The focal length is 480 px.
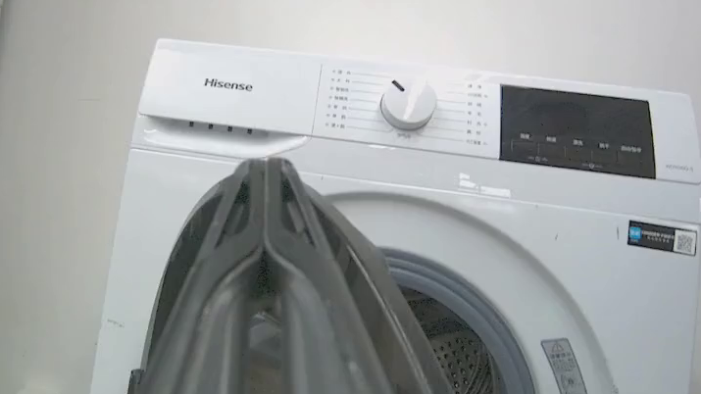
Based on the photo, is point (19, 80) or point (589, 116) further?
point (19, 80)

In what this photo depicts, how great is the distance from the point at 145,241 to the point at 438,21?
0.793m

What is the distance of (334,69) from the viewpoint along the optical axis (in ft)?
1.751

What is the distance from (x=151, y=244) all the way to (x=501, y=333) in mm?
380

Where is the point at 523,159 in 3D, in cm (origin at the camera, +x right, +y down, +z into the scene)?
(17.7, -4.1, 53.2)

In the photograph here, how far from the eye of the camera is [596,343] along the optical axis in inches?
20.49

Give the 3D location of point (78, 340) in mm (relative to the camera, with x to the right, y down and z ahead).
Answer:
(-621, 333, 1042)

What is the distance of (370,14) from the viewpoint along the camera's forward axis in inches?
40.43

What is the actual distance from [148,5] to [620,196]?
3.244 feet

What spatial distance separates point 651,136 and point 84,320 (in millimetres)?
1101

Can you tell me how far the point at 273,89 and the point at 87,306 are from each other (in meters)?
0.815

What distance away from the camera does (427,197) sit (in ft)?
1.718

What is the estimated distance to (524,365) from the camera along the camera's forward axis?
1.752ft

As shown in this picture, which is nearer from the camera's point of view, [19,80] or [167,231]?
[167,231]

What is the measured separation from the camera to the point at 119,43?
1016mm

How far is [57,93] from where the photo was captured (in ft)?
3.347

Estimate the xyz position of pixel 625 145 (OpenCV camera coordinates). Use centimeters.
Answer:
(28.3, -5.5, 53.8)

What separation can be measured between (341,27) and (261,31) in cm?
18.0

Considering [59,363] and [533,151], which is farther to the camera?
[59,363]

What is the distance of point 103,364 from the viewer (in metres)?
0.500

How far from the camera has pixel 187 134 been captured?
51.7 cm
